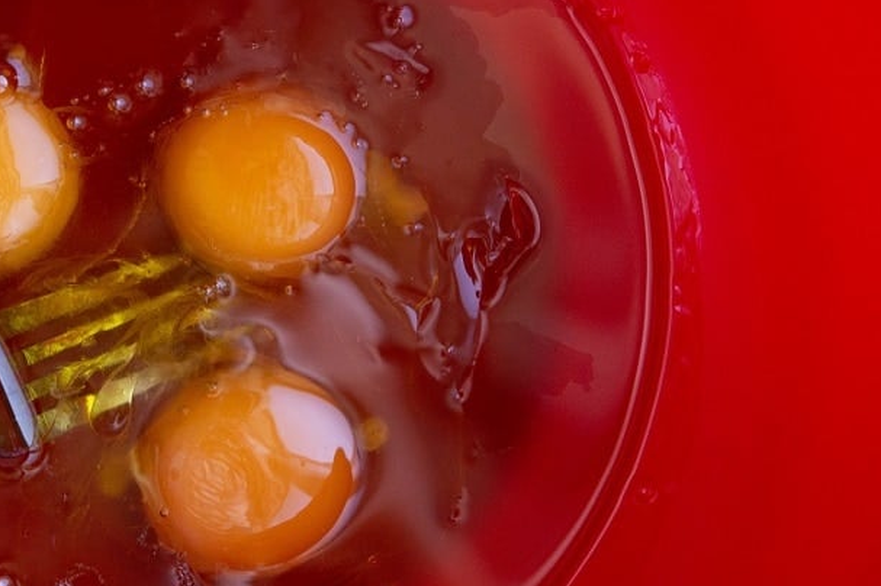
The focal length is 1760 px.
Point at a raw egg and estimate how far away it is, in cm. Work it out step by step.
Pixel: (247, 469)
Endpoints: (142, 501), (356, 435)
Span in pixels = sqrt((356 - 142)**2 + (501 - 435)**2) = 224 px
Physical span ~ 4.2 cm
Depth = focal length * physical span / span in pixels = 1760 * 4.2 / 224 = 33.0 cm
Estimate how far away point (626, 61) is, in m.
0.365
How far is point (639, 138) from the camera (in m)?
0.367
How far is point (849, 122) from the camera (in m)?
0.318
